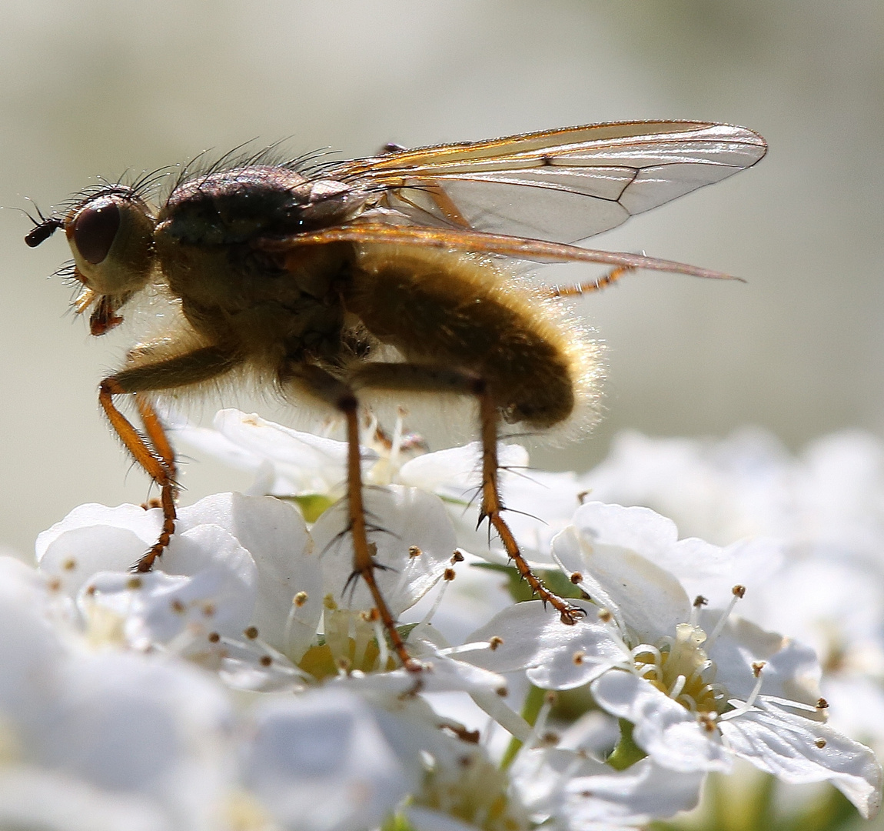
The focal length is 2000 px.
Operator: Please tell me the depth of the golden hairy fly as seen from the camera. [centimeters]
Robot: 3.0 cm
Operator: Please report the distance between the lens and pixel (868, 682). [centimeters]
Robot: 3.4 cm
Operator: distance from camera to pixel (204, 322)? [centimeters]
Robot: 3.0 cm
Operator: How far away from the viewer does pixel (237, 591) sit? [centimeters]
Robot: 2.6 cm
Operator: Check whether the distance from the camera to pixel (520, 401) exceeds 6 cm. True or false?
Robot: False
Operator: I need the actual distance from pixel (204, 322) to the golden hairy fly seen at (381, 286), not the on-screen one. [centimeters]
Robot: 0.3 cm
